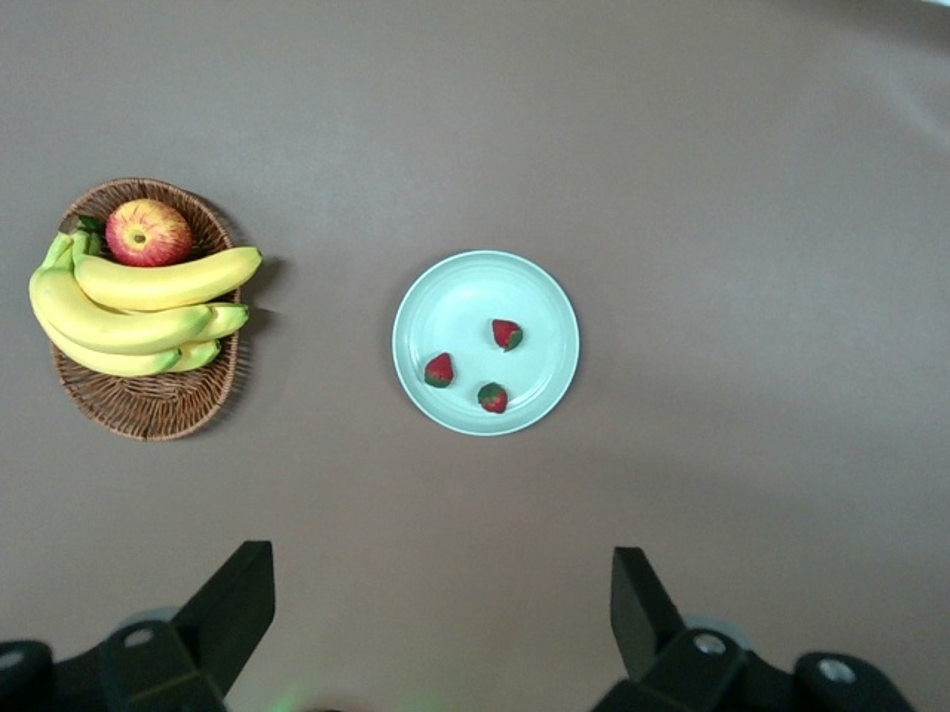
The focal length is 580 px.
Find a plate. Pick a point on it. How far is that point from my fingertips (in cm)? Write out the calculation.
Where the fingertips would meet: pixel (443, 579), depth ≈ 16.4 cm
Plate: pixel (472, 288), depth ≈ 62.3 cm
Forward = object depth − fingertip depth = 62.3 − 16.4 = 45.9 cm
Right of the fingertips ≈ 0.3 cm
Down from the fingertips ≈ -14.2 cm
Straight-line distance = √(forward² + right² + down²) = √(45.9² + 0.3² + (-14.2)²) = 48.0 cm
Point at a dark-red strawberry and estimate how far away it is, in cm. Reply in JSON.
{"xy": [509, 334], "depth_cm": 60.5}
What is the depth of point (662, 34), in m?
0.59
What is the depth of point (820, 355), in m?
0.63
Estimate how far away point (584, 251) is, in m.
0.62
